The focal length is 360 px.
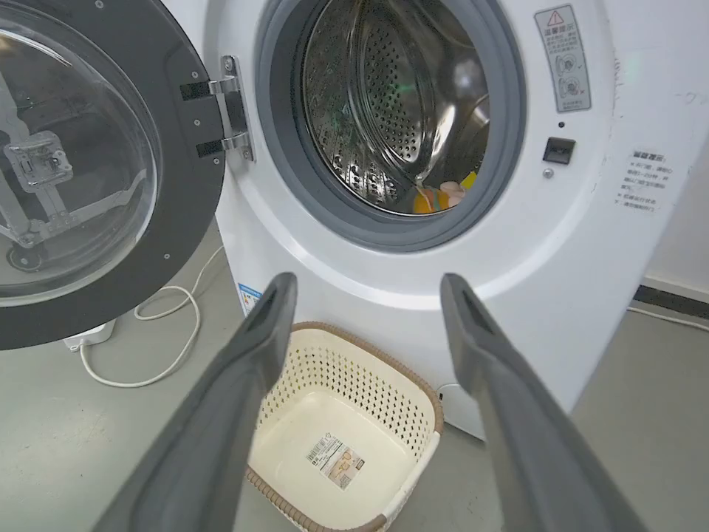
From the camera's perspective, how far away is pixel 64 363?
0.767 m

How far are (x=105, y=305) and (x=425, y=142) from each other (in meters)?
0.651

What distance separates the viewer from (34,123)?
1.055ft

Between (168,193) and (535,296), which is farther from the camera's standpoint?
(168,193)

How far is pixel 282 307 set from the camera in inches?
3.75

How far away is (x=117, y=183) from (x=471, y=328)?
41.8 centimetres

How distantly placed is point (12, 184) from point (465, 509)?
67.0cm

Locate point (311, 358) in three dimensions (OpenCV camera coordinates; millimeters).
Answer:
(-76, 164, 643)

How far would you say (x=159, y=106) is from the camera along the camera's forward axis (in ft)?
1.395

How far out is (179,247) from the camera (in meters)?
0.517

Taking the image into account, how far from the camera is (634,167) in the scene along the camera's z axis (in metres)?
0.274

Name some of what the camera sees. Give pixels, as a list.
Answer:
- white cable (198, 323)

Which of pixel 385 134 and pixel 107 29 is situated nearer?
pixel 107 29

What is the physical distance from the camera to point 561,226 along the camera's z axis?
0.341m

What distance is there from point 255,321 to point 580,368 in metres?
0.421

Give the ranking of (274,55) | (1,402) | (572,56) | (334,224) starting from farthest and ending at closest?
1. (1,402)
2. (334,224)
3. (274,55)
4. (572,56)

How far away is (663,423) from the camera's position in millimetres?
593

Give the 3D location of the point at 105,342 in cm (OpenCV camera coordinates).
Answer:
(-56.6, 17.4, 81.6)
